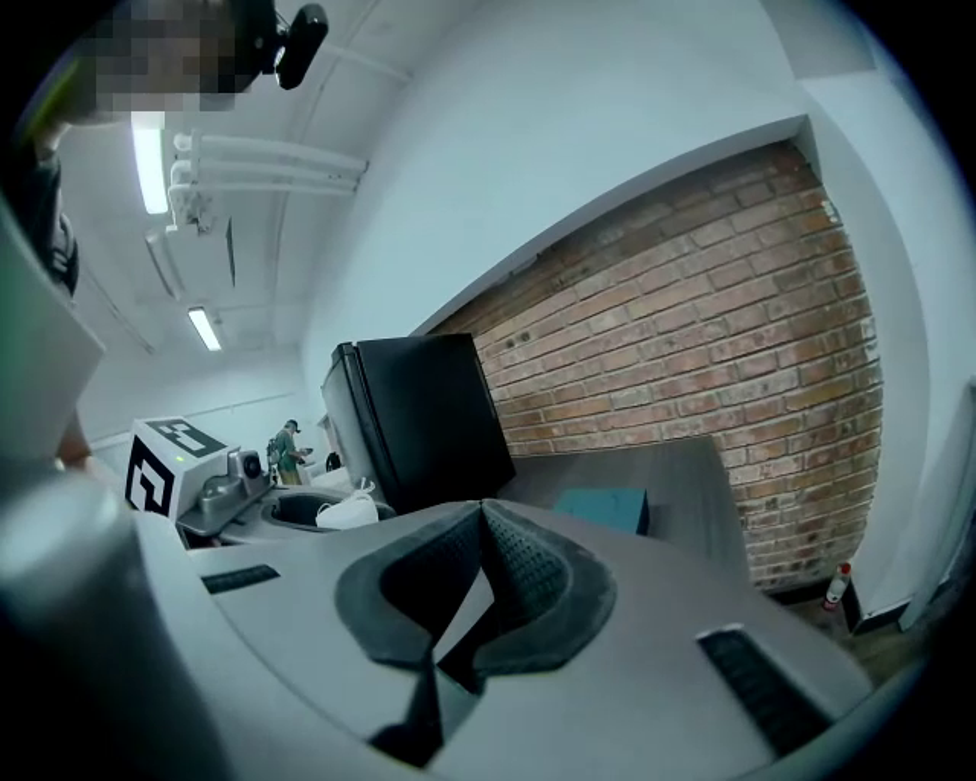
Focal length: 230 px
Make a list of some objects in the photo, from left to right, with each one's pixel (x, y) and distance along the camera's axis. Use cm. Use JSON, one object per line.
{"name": "black mini fridge", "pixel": [415, 418], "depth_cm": 50.5}
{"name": "teal box", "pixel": [622, 510], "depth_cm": 28.6}

